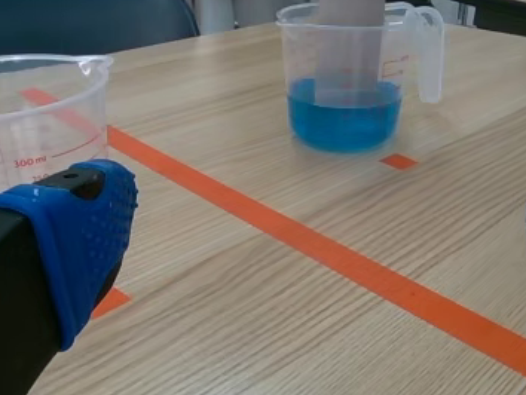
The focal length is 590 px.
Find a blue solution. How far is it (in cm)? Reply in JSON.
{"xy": [363, 126], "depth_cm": 38.3}
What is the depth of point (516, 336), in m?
0.233
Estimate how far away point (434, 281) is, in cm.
26.6
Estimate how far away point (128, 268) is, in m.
0.275
